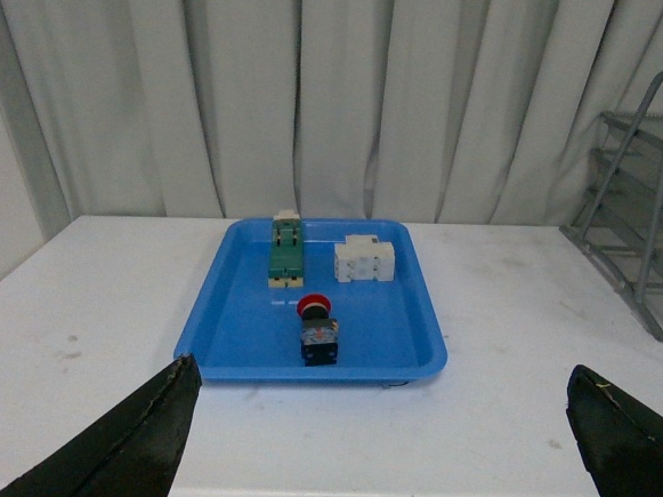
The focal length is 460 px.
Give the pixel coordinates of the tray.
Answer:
(244, 314)

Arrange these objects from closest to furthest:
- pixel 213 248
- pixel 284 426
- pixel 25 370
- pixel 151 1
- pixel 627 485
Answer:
pixel 627 485, pixel 284 426, pixel 25 370, pixel 151 1, pixel 213 248

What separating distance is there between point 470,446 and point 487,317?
0.639 feet

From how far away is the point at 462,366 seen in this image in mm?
475

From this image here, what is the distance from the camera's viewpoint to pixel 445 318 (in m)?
0.54

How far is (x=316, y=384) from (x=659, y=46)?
2.037 feet

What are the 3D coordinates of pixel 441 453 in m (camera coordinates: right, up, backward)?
(0.094, -0.175, -0.382)

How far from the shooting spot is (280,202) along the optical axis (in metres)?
0.74

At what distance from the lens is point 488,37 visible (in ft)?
1.96

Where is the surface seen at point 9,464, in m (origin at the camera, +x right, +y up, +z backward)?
(-0.269, -0.180, -0.373)

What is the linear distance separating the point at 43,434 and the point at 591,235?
0.75m

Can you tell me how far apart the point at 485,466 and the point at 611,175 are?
18.09 inches

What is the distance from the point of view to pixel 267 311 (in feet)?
1.81

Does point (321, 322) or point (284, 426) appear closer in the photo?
point (284, 426)

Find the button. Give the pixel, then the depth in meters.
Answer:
(318,331), 0.464 meters

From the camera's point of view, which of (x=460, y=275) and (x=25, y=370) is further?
(x=460, y=275)

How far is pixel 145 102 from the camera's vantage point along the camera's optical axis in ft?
2.15

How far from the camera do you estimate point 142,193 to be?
2.417 feet

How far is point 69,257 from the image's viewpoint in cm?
66.6
